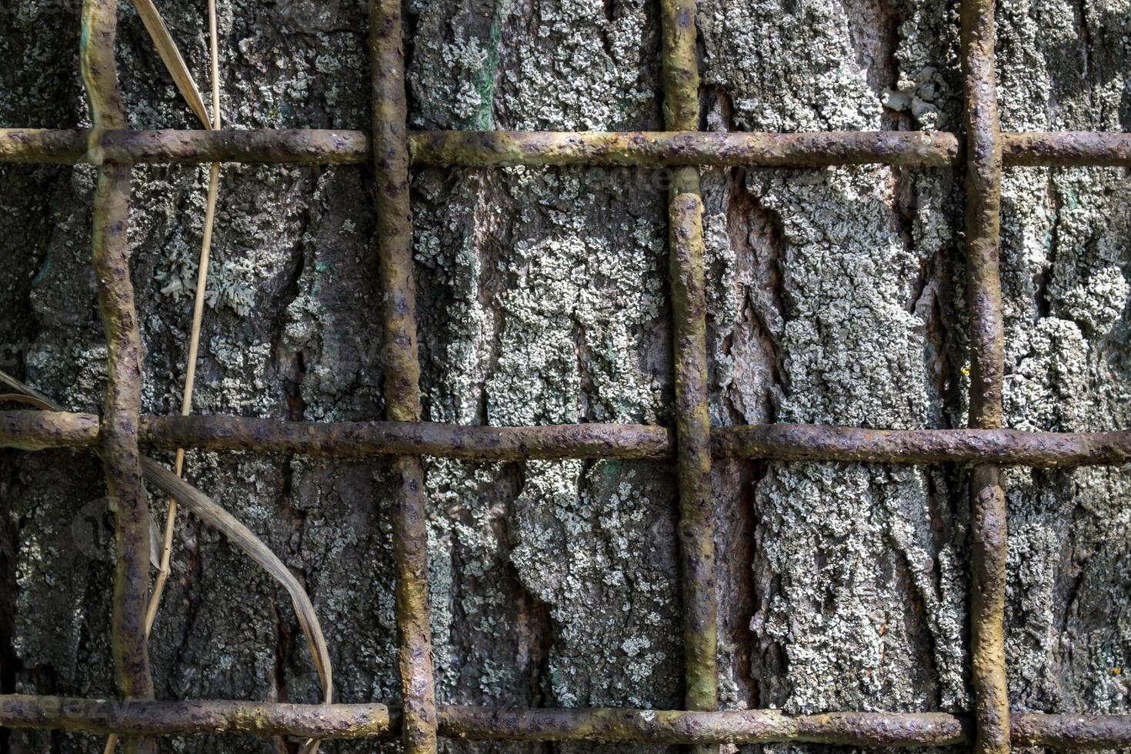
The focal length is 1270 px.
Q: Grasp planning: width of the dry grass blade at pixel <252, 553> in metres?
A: 0.004 m.
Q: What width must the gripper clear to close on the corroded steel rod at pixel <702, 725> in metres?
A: 0.006 m.
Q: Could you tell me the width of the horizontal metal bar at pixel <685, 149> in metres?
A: 0.006 m.
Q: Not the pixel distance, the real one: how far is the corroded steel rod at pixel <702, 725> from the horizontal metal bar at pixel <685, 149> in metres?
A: 0.103 m.
